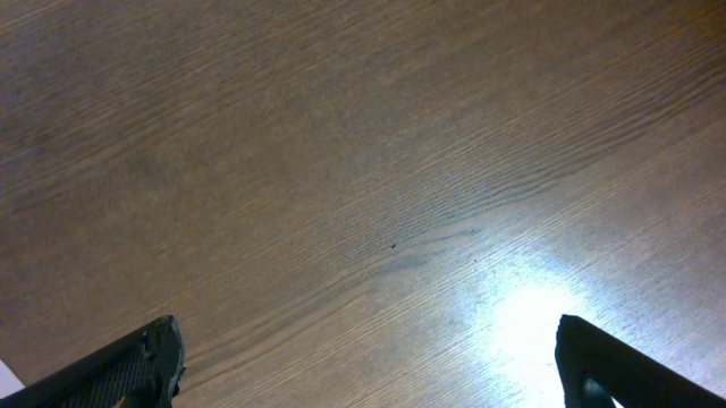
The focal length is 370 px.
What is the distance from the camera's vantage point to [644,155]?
30.7 centimetres

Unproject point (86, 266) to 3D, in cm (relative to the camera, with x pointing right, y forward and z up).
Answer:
(-18.8, 25.1, -4.4)

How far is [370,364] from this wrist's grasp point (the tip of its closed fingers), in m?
0.211

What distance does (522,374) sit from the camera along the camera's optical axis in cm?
30.4

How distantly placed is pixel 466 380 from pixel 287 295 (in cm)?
16.1

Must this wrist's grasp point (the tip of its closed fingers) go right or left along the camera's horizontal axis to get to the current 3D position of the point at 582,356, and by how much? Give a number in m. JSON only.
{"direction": "right", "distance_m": 0.048}

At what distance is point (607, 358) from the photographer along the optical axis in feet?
0.231

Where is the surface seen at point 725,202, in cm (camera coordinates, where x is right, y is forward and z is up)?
(32.2, 32.2, 0.0)

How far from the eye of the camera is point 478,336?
0.296 m

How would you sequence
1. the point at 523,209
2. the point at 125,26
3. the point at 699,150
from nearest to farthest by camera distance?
the point at 125,26 < the point at 523,209 < the point at 699,150

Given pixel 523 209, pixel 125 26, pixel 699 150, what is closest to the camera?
pixel 125 26

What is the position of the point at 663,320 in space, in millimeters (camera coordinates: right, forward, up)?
(267, 321, -104)

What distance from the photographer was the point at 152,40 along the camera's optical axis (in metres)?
0.248

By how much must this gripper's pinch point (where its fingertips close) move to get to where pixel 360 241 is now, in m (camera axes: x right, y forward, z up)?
(0.000, 0.182, 0.005)

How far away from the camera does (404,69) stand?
0.274m

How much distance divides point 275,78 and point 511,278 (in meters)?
0.239

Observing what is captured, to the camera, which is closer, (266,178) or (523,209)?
(266,178)

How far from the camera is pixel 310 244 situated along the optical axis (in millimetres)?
272

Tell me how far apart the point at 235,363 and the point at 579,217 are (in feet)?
0.967

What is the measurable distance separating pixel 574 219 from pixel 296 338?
24.2cm

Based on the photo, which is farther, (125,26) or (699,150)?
(699,150)

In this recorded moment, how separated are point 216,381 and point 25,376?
0.125 meters

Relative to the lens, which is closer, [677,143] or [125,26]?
[125,26]

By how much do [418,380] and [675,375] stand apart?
0.255 metres

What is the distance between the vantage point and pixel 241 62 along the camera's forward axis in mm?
257

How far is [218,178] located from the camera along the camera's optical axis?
0.852ft

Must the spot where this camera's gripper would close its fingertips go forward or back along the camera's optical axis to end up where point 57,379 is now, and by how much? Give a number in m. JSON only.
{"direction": "back", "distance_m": 0.029}
